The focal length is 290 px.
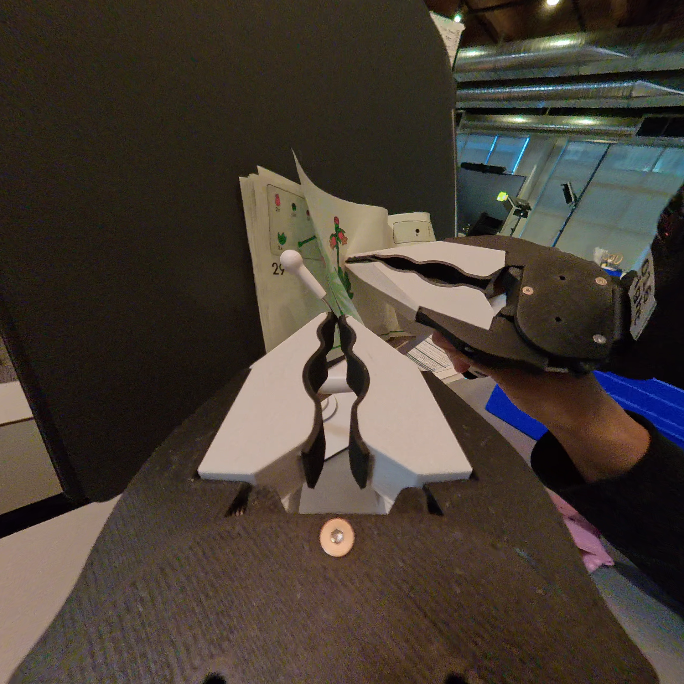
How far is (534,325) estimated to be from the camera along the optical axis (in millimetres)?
156

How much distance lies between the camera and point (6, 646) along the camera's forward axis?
0.493 feet

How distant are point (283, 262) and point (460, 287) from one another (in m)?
0.11

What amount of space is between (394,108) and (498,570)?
0.29 meters

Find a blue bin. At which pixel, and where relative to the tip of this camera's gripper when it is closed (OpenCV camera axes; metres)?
[629,399], offset (0.474, 0.110, 0.321)

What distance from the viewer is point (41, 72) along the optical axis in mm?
80

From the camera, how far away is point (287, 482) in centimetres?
6.9

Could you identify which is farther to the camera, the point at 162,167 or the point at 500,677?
the point at 162,167

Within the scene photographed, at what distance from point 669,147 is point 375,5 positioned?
712.4 centimetres

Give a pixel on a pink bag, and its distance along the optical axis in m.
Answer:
[592, 548], 0.245 m

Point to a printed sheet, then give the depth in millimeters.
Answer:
(425, 355), 578 millimeters

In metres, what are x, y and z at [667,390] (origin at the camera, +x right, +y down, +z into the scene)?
(0.506, 0.075, 0.445)

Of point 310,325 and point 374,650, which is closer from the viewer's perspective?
point 374,650

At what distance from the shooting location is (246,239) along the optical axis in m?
0.13

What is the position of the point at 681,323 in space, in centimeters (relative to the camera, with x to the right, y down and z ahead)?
(14.2, -0.8, 12.0)

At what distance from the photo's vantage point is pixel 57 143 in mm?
83

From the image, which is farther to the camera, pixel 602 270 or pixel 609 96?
pixel 609 96

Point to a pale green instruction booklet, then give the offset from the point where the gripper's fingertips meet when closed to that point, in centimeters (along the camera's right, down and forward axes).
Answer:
(268, 296), offset (-3.7, -0.9, -0.8)

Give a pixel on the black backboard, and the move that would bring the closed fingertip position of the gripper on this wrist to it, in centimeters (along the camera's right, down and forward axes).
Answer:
[185, 148], offset (-6.0, -6.0, -4.3)

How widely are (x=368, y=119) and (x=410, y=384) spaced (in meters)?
0.21

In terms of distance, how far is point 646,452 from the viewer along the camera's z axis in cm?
18.7

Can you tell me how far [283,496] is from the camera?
0.07 meters
